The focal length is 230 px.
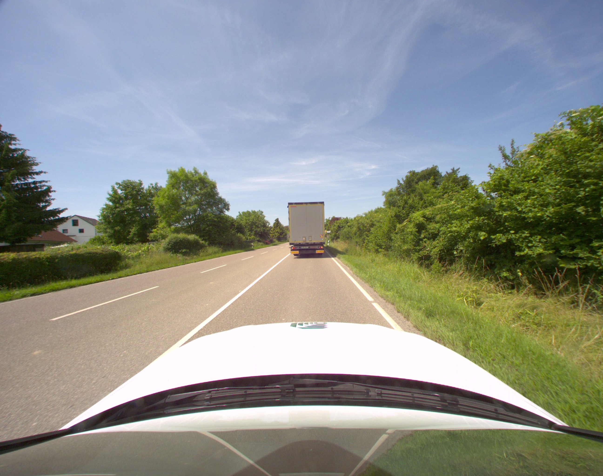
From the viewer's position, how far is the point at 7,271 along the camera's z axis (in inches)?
356

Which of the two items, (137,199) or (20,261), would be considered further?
(137,199)

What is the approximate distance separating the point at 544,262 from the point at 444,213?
370cm

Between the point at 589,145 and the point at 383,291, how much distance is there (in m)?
4.80

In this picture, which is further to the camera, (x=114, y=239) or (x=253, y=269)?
(x=114, y=239)

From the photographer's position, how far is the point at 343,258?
13190mm

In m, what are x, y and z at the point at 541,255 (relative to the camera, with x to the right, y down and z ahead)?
(5.63, 0.44, 5.40)

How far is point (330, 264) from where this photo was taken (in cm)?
1200

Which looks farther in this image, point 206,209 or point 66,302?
point 206,209

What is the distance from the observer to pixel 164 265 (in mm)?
14295

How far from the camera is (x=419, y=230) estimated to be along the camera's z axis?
10562 mm

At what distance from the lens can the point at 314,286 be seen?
6.92 metres

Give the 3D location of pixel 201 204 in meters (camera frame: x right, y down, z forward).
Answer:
(-12.85, -3.92, 27.90)

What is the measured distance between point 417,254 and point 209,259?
1635 cm

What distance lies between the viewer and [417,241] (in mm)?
10387

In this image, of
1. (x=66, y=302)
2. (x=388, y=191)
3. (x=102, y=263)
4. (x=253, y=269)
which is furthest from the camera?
(x=388, y=191)

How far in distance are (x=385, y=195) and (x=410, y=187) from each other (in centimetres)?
607

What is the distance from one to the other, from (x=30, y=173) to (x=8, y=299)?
27.7 metres

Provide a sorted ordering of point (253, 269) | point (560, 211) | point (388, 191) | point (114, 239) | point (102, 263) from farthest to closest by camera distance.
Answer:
1. point (114, 239)
2. point (388, 191)
3. point (102, 263)
4. point (253, 269)
5. point (560, 211)

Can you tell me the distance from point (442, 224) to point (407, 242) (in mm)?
1768

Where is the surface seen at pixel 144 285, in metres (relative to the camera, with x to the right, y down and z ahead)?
(-5.69, 1.69, 7.96)

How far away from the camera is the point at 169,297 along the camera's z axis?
20.0 feet

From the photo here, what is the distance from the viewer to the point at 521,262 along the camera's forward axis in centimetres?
669
